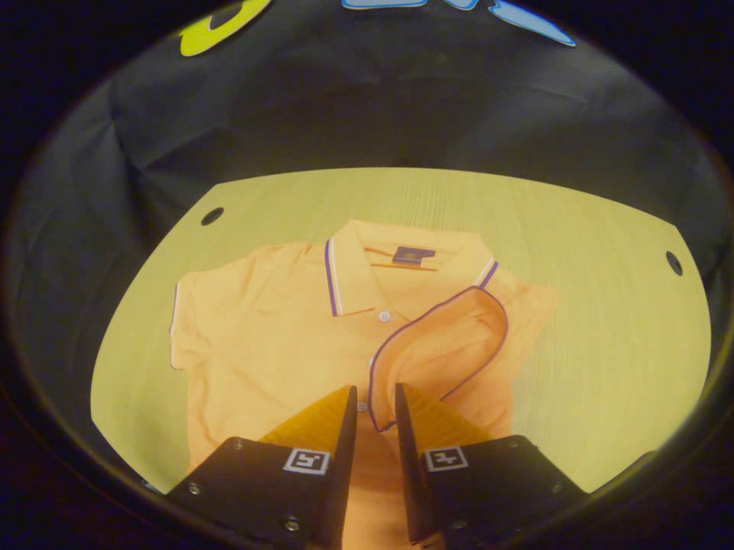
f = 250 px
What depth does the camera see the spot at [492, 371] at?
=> approximately 158 mm
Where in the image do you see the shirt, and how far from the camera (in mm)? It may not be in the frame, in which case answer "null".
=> [265, 336], 204 mm
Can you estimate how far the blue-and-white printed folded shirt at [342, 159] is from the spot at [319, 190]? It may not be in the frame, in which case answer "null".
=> null
